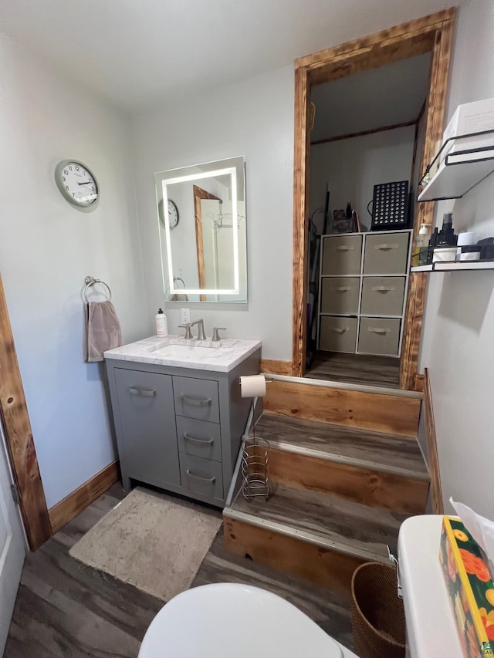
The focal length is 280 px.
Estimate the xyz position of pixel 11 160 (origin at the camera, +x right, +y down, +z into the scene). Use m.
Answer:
(-1.10, -0.79, 1.30)

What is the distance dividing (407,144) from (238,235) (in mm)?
1795

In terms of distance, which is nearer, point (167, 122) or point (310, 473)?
point (310, 473)

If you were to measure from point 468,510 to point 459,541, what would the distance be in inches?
4.6

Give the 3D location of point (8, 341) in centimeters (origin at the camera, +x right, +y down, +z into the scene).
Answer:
(-110, 6, 129)

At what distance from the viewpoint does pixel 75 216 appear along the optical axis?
63.1 inches

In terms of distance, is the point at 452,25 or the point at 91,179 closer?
the point at 452,25

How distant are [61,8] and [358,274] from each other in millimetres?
2279

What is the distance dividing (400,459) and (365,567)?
508 mm

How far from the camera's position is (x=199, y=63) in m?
1.47

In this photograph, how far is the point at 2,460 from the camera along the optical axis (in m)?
1.31

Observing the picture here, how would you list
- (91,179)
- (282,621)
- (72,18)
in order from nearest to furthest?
(282,621)
(72,18)
(91,179)

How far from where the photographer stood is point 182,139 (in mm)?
1814

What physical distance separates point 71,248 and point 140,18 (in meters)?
1.10

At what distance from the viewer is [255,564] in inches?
53.7

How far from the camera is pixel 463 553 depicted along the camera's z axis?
0.50 m

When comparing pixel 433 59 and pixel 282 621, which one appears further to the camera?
pixel 433 59

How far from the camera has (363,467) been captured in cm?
135

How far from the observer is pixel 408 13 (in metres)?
1.22

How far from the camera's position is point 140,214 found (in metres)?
2.04

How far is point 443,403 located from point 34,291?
6.48 feet

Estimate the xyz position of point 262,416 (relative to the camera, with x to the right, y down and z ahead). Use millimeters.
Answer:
(99, 572, 1825)

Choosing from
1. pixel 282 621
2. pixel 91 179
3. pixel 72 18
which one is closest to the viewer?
pixel 282 621
